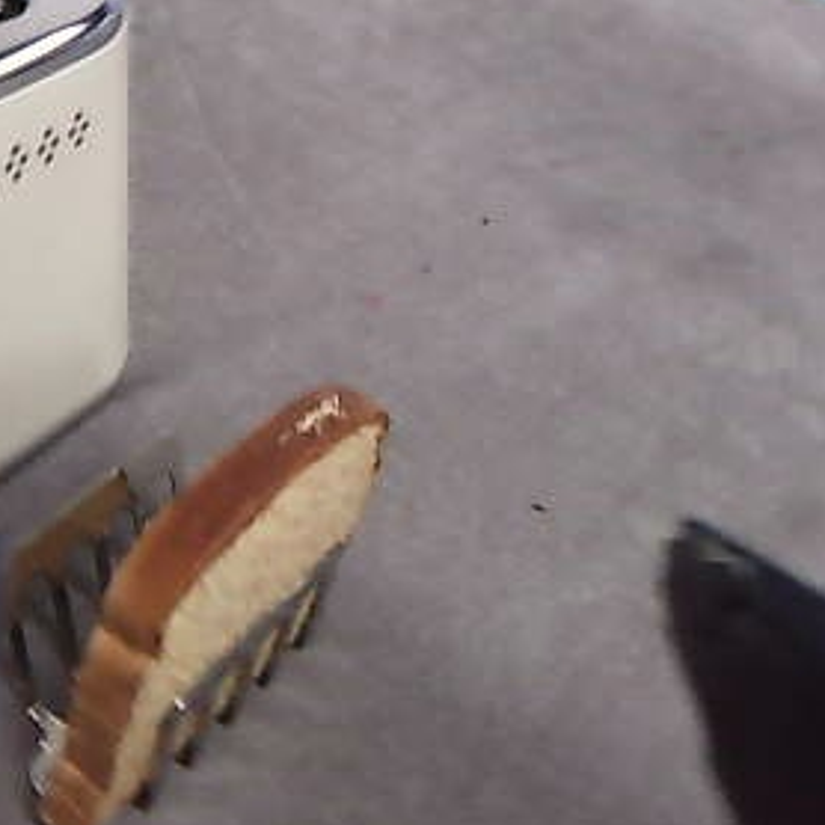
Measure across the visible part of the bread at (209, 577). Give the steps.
Physical size ≈ 13.6 cm
Opposite edges: (47, 772), (360, 396)
Size in pixels = √((360 - 47)² + (772 - 396)²) = 489 px
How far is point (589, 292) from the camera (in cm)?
62.8
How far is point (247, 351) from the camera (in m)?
0.575
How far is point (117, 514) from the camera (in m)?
0.501
